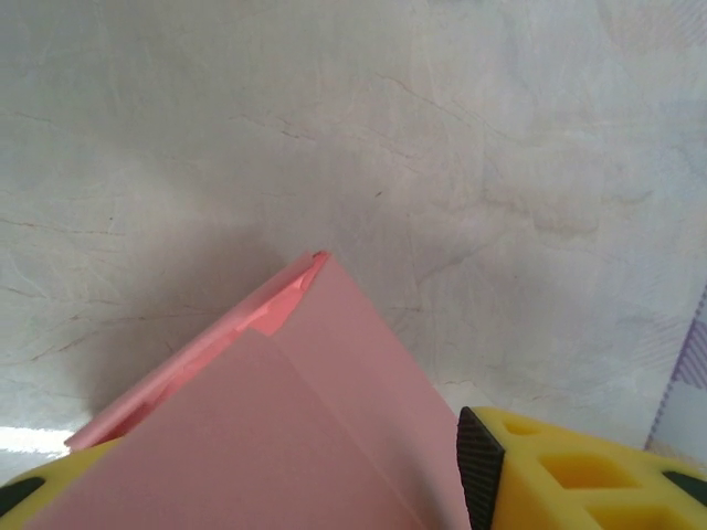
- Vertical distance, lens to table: 17.7 cm
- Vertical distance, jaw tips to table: 11.0 cm
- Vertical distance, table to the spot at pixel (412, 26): 0.0 cm
